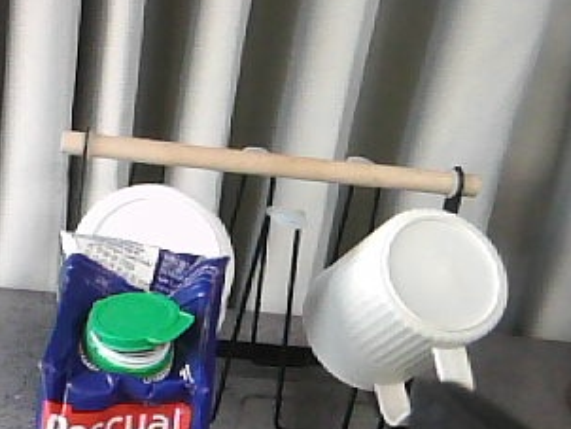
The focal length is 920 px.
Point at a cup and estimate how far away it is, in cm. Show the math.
Position in the image: (416, 291)
Opposite edges: (337, 375), (495, 252)
Apparent size = sqrt((495 - 337)**2 + (375 - 252)**2) = 200 px
True size ~ 11.3 cm
Depth = focal length * true size / apparent size = 920 * 11.3 / 200 = 52.0 cm
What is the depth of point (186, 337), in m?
0.307
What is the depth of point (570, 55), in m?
0.708
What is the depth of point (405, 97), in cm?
71.8
